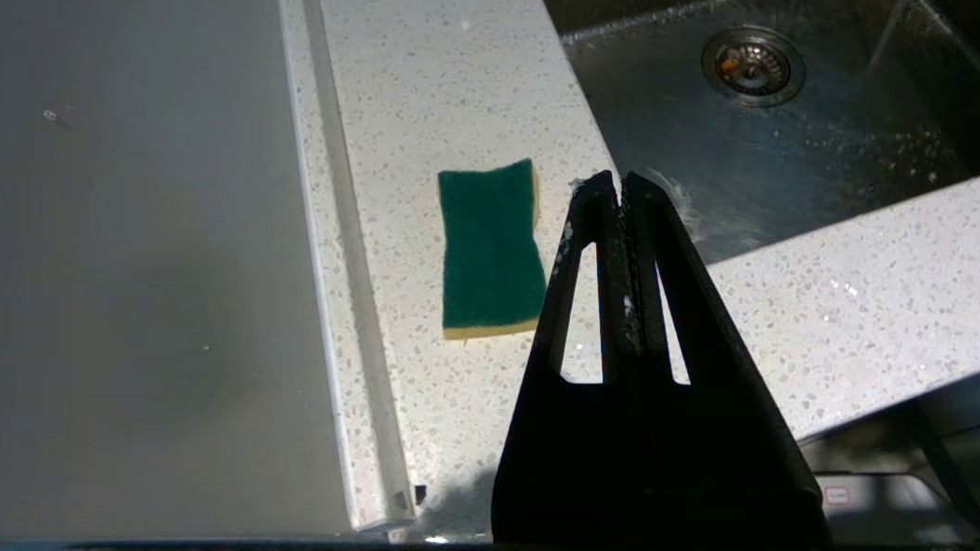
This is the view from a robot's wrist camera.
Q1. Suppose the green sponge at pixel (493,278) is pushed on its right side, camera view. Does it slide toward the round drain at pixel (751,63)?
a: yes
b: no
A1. b

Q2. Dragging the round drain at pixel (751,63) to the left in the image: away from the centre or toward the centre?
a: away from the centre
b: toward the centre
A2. b

